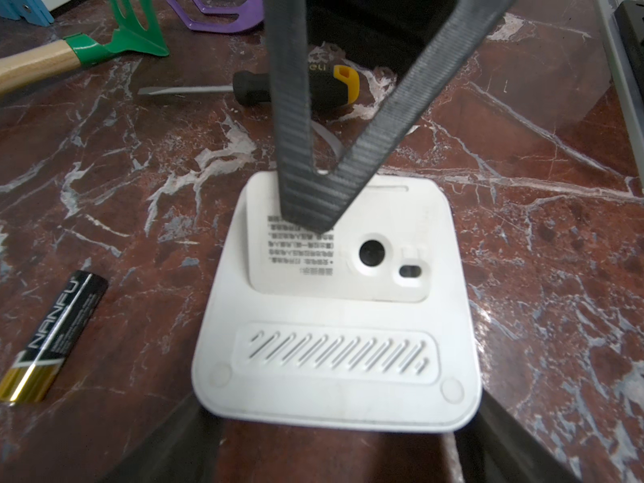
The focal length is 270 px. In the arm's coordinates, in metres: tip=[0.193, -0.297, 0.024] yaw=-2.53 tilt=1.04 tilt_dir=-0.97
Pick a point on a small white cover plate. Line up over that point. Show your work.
Small white cover plate: at (370, 276)
Where the gripper would land: (337, 393)
Gap right in the picture ≈ 0.010 m
Gap up in the picture ≈ 0.028 m
Picture right, in the arm's axes = (cos(yaw), sin(yaw)) = (cos(-2.53), sin(-2.53)) = (-0.819, -0.574)
Picture up, in the arm's axes = (-sin(yaw), cos(yaw)) = (0.574, -0.819)
Move = gap right × picture right + gap up × picture up = 0.010 × (-0.819, -0.574) + 0.028 × (0.574, -0.819) = (0.008, -0.029) m
Goal = tip + move = (0.193, -0.297) + (0.008, -0.029) = (0.201, -0.326) m
Distance to move = √(0.008² + (-0.029)²) = 0.030 m
Lined up before moving (within 0.02 m)? 0.030 ≥ 0.02, so no
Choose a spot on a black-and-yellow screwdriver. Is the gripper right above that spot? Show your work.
Black-and-yellow screwdriver: at (331, 90)
Where the gripper would land: (337, 393)
Gap right in the picture ≈ -0.004 m
Gap up in the picture ≈ 0.169 m
Picture right, in the arm's axes = (cos(yaw), sin(yaw)) = (cos(-2.53), sin(-2.53)) = (-0.819, -0.574)
Picture up, in the arm's axes = (-sin(yaw), cos(yaw)) = (0.574, -0.819)
Move = gap right × picture right + gap up × picture up = -0.004 × (-0.819, -0.574) + 0.169 × (0.574, -0.819) = (0.100, -0.136) m
Goal = tip + move = (0.193, -0.297) + (0.100, -0.136) = (0.293, -0.433) m
Distance to move = √(0.100² + (-0.136)²) = 0.169 m
Lined up (within 0.02 m)? 0.169 ≥ 0.02, so no
